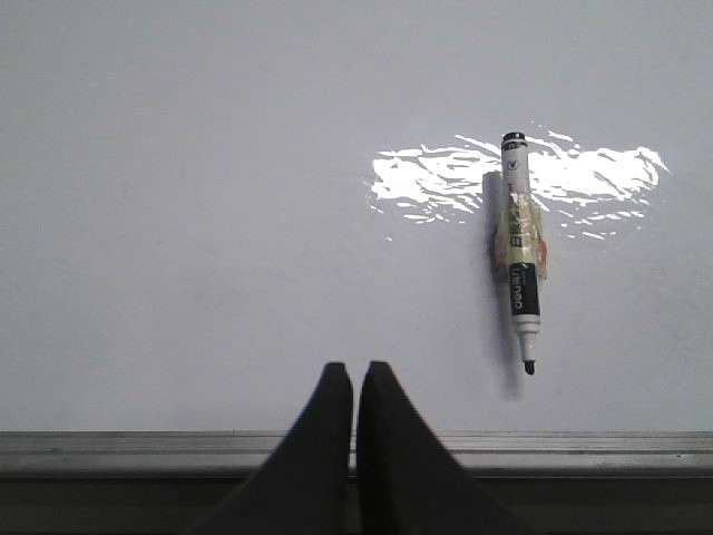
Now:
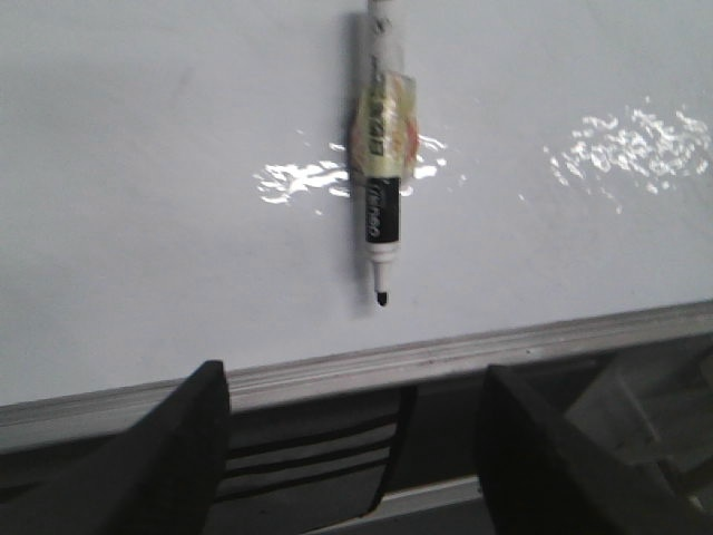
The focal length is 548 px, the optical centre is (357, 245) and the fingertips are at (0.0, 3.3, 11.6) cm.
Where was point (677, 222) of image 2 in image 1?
out of view
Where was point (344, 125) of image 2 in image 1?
[488, 241]
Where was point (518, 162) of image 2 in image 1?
[633, 280]
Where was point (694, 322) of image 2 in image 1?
out of view
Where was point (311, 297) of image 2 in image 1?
[467, 372]
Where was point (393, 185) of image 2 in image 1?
[531, 270]
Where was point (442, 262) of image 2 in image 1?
[579, 358]
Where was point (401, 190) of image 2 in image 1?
[537, 277]
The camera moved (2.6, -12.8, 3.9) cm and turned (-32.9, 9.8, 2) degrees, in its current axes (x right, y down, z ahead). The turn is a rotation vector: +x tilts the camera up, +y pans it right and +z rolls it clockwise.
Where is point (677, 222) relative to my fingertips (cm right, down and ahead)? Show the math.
In image 1: out of view, so can't triangulate
Depth ≈ 28.4 cm
Right of the camera ≈ 16.4 cm
Down from the camera ≈ -1.2 cm
From the fingertips = (right, down, depth) − fingertips = (16.4, -1.2, 28.4) − (0.0, 3.3, 11.6) = (16.4, -4.5, 16.8) cm
Between the fingers? no
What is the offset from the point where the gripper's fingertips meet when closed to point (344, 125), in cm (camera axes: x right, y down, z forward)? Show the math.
In image 1: (488, 241)
Lens distortion: small
Corrected for the turn = (488, 241) rotated by (32.9, -9.8, -2) degrees = (398, -114)
Disparity in y = -114 − 125 = -239 px
Pixels from centre = -114 − 245 = -359 px
Depth = (focal length × move down − pixels from centre × move ahead) / disparity = (548 × (-12.8) − (-359) × 3.9) / (-239) = (-7014.4 − (-1400.1)) / (-239) = -5614.3 / (-239) = 23.5 cm
Right of the camera = (x − centre x) × depth / focal length = (344 − 357) × 23.5 / 548 = -0.6 cm
Down from the camera = (y − centre y) × depth / focal length = (125 − 245) × 23.5 / 548 = -5.1 cm
From the fingertips = (right, down, depth) − fingertips = (-0.6, -5.1, 23.5) − (0.0, 3.3, 11.6) = (-0.6, -8.4, 11.9) cm
Between the fingers? no
